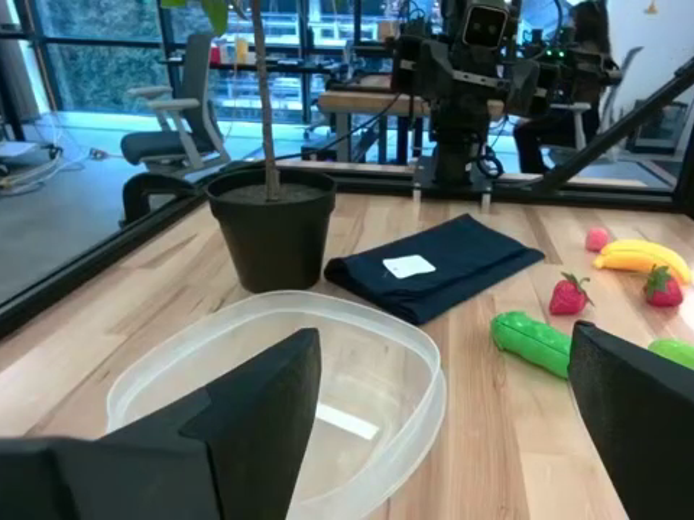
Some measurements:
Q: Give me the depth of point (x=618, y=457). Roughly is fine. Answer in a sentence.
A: Point (x=618, y=457) appears at a camera distance of 3in.
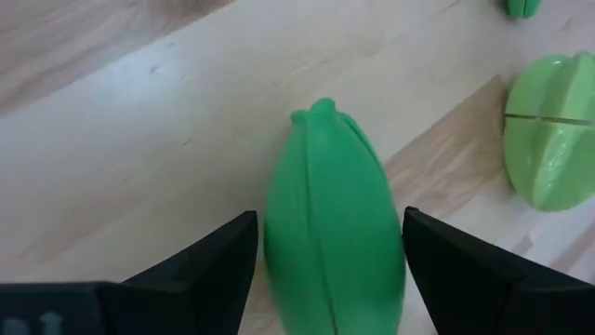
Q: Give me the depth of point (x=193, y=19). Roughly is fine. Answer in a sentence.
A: Point (x=193, y=19) appears at a camera distance of 4in.
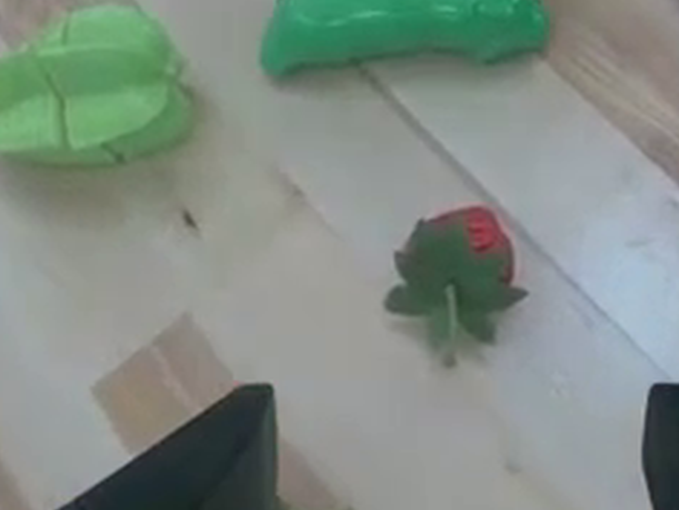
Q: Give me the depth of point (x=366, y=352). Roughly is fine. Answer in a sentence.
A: Point (x=366, y=352) appears at a camera distance of 11in.
